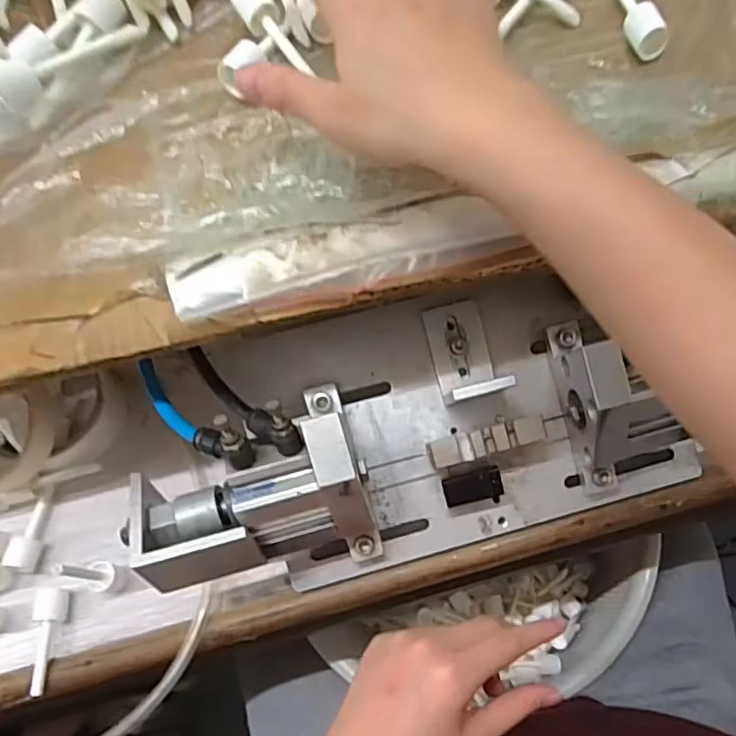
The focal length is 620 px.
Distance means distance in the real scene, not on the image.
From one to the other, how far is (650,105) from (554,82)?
2.15 inches

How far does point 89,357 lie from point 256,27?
0.638ft

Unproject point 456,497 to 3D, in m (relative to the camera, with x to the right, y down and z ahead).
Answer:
(0.056, 0.082, 0.371)

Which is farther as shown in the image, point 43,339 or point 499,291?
point 499,291

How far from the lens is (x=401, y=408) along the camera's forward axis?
39.6 cm

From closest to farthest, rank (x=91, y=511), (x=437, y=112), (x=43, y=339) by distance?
(x=437, y=112) → (x=43, y=339) → (x=91, y=511)

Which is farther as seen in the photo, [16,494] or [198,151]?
[16,494]

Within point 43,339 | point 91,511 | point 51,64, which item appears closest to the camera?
point 43,339

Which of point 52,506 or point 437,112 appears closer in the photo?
point 437,112

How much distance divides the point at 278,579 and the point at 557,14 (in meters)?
0.378

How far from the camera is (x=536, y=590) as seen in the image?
0.590 m

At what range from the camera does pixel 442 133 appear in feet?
0.848

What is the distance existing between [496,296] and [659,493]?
17.1 cm

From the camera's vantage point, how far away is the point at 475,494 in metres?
0.372

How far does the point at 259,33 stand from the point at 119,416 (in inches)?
9.80

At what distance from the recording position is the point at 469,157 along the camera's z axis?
0.257 metres

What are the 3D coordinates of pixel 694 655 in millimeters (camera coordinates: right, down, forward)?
(287, 251, 475)

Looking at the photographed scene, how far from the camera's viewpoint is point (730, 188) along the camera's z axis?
30.9cm

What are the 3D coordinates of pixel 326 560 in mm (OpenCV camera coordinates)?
(-25, 124, 386)

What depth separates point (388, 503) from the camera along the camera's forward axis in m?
0.390

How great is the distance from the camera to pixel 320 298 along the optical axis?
0.313 meters

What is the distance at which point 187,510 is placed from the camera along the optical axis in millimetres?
351

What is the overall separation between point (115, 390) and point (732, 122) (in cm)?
40.8
